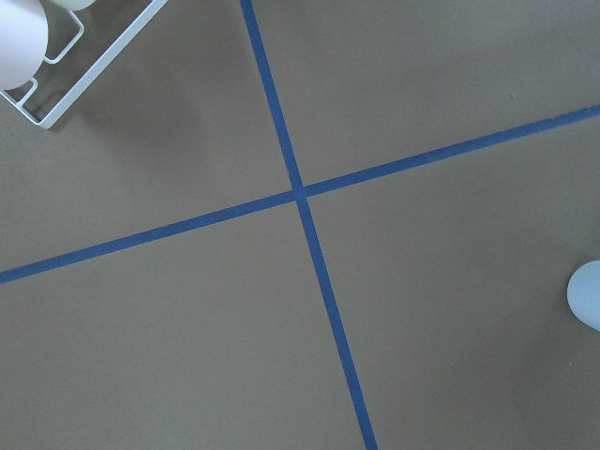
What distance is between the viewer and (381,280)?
38.2cm

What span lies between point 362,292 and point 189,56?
26.0 cm

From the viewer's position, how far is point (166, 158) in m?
0.388

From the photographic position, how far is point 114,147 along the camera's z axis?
0.389 meters

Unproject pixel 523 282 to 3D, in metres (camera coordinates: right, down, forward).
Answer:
(0.195, 0.048, 0.380)

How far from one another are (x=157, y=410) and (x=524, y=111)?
0.416 metres

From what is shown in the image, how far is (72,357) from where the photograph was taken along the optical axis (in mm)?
384

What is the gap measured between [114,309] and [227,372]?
0.114 m

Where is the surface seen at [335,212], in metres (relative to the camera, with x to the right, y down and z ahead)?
(0.031, -0.014, 0.385)

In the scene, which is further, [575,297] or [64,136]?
[64,136]

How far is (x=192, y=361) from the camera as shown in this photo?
0.382 meters

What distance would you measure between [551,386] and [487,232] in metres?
0.145

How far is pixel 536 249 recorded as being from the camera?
381 mm

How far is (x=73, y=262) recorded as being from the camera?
15.20 inches

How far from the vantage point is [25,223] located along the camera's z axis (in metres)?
0.388

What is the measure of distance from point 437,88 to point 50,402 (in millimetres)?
441

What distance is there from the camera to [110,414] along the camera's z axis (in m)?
0.382

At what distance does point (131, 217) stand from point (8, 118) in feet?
0.471

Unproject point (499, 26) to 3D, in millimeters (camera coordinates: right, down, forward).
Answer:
(177, -179, 388)
